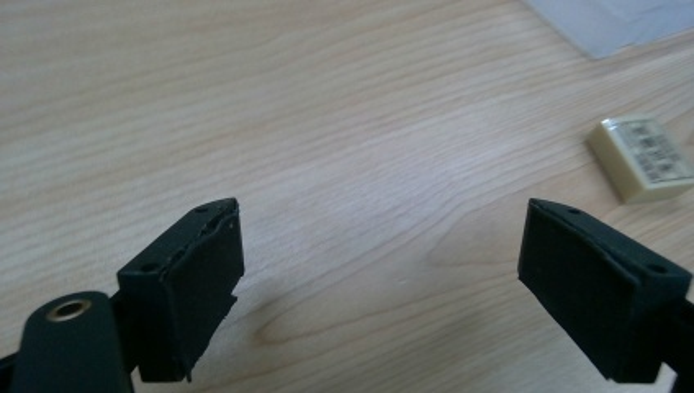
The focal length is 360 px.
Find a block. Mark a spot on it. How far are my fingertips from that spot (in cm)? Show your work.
Where the fingertips would meet: pixel (377, 220), depth ≈ 11.4 cm
Block: pixel (644, 159), depth ≈ 12.8 cm
Ahead = object depth - fingertip depth = 12.8 - 11.4 = 1.4 cm
Right of the fingertips ≈ 9.8 cm
Down from the fingertips ≈ -2.1 cm
Total distance = sqrt(ahead^2 + right^2 + down^2) = sqrt(1.4^2 + 9.8^2 + (-2.1)^2) = 10.1 cm
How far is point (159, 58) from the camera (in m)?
0.165
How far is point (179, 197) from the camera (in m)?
0.129
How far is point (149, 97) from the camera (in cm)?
15.2
